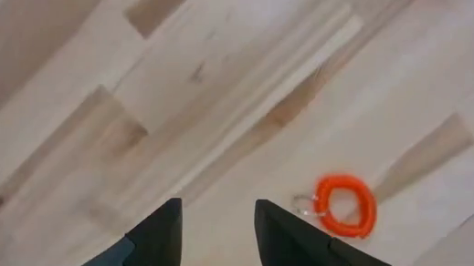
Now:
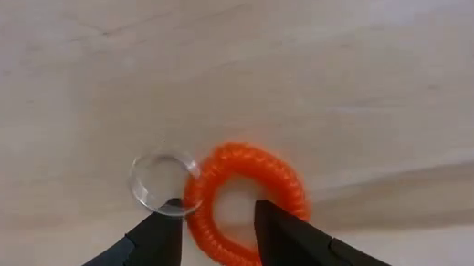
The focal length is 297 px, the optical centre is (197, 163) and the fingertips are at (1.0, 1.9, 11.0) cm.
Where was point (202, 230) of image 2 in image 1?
[328, 222]
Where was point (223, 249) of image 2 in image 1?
[343, 227]
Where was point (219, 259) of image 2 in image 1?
[341, 233]
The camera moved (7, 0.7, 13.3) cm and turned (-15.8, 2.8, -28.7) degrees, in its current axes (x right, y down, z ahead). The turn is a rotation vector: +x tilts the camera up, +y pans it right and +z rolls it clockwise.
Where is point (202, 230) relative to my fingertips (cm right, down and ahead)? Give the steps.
Same point in image 1: (328, 222)
Lens distortion: small
Without the rotation = (328, 222) rotated by (15.8, -2.8, 28.7) degrees = (284, 191)
Parallax in x = 284 − 202 = 82 px
Pixels from centre = 284 − 197 = 87 px
Depth = (focal length × move right − pixels from centre × move ahead) / parallax = (297 × 7 − 87 × 13.3) / 82 = (2079 − 1157.1) / 82 = 921.9 / 82 = 11.2 cm
Right of the camera = (x − centre x) × depth / focal length = (202 − 197) × 11.2 / 297 = 0.2 cm
Down from the camera = (y − centre y) × depth / focal length = (230 − 163) × 11.2 / 297 = 2.5 cm
Offset = (right, down, depth) − fingertips = (0.2, 2.5, 11.2) − (1.0, 1.9, 11.0) = (-0.8, 0.6, 0.2) cm
Between the fingers? yes
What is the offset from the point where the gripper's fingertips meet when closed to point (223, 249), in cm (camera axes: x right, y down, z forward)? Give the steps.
Same point in image 1: (343, 227)
Lens distortion: small
Without the rotation = (343, 227) rotated by (15.8, -2.8, 28.7) degrees = (294, 201)
Parallax in x = 294 − 223 = 71 px
Pixels from centre = 294 − 197 = 97 px
Depth = (focal length × move right − pixels from centre × move ahead) / parallax = (297 × 7 − 97 × 13.3) / 71 = (2079 − 1290.1) / 71 = 788.9 / 71 = 11.1 cm
Right of the camera = (x − centre x) × depth / focal length = (223 − 197) × 11.1 / 297 = 1.0 cm
Down from the camera = (y − centre y) × depth / focal length = (249 − 163) × 11.1 / 297 = 3.2 cm
Offset = (right, down, depth) − fingertips = (1.0, 3.2, 11.1) − (1.0, 1.9, 11.0) = (0.0, 1.3, 0.1) cm
Between the fingers? maybe
